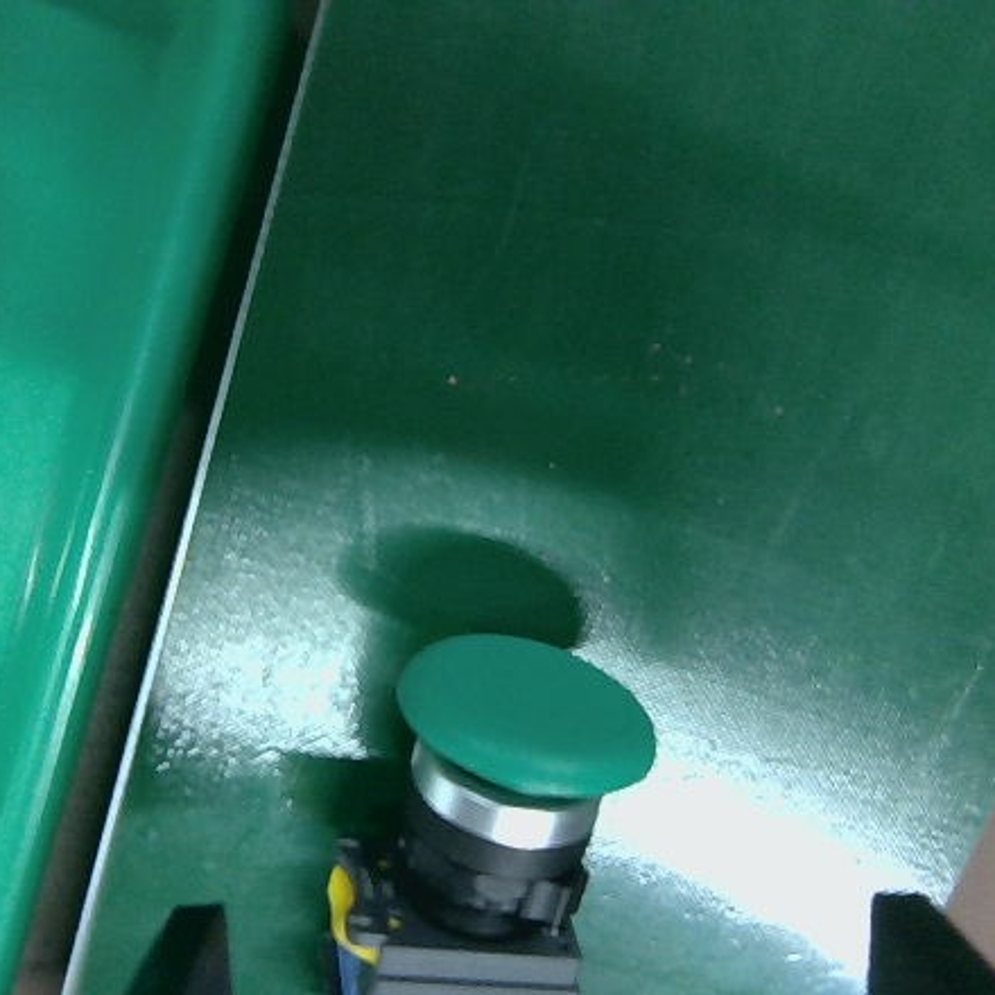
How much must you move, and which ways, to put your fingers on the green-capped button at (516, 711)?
Left 0.4 cm; up 3.4 cm; back 0.4 cm
